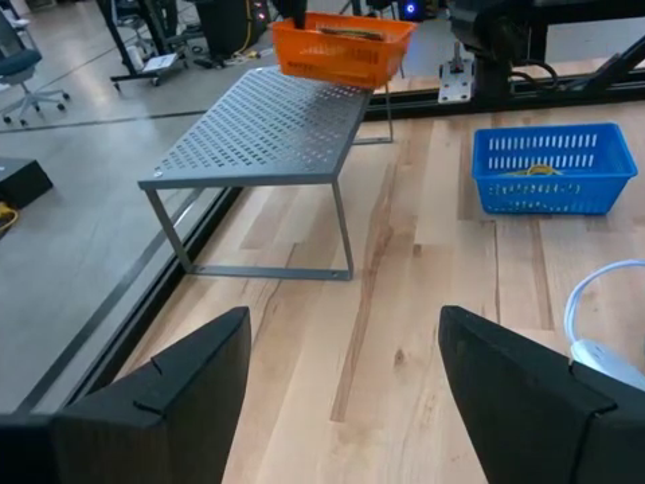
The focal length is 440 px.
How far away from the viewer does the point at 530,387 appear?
0.072 meters

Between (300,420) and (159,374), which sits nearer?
(159,374)

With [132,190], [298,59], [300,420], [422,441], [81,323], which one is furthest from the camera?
[132,190]

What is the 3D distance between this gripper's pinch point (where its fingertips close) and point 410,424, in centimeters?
26.4

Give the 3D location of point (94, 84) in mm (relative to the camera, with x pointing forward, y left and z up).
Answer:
(4580, 2452, 1698)

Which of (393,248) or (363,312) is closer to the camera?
(363,312)

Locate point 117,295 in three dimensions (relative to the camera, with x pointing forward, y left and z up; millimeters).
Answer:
(1902, 915, -237)

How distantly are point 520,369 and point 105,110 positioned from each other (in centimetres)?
444.9

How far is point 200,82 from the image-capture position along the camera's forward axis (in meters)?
3.904

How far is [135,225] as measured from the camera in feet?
7.614

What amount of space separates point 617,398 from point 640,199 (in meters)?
0.517

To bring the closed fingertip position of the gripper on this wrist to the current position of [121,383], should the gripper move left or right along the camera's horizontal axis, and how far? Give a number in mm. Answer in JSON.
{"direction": "left", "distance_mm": 37}

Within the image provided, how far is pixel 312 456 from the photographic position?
0.331 metres

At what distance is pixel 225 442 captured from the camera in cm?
8.4

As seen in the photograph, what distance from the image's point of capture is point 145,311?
0.474 meters

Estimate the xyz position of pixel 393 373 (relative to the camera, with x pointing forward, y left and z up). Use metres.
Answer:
(0.374, -0.060, -0.112)

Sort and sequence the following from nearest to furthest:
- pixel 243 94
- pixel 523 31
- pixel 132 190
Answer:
pixel 243 94, pixel 523 31, pixel 132 190

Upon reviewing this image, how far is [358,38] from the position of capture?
50.1 centimetres

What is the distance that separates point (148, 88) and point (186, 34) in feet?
2.076

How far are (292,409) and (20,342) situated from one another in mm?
1920

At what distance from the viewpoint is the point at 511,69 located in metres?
0.671

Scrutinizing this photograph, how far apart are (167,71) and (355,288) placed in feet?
14.968

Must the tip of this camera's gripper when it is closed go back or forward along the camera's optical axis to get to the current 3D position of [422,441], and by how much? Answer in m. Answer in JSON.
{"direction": "forward", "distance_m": 0.214}

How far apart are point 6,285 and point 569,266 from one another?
251.3 centimetres

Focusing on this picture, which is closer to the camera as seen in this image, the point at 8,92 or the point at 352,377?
the point at 352,377

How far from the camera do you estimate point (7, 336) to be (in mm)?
1835

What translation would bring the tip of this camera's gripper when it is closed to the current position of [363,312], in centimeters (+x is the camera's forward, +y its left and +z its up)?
(32.3, -3.3, -5.0)
